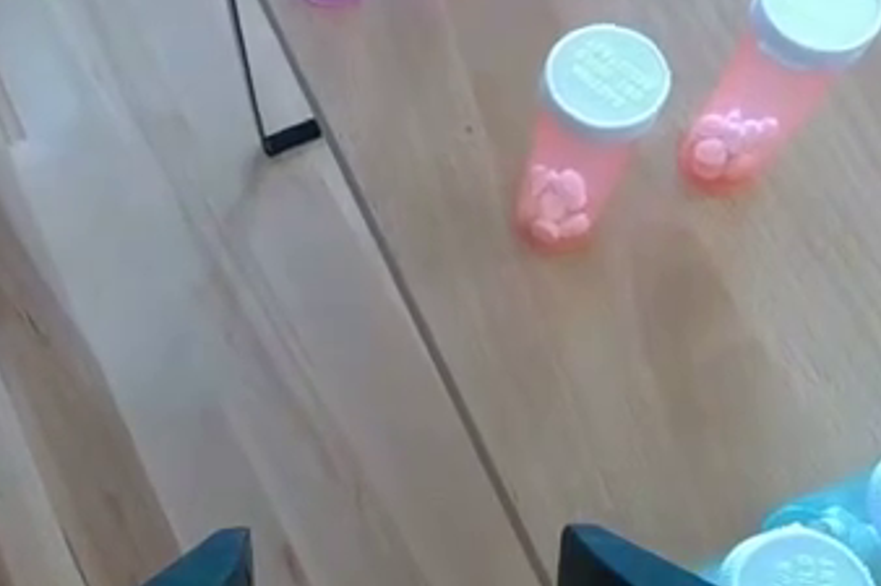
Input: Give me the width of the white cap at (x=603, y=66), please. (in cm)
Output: 2.7
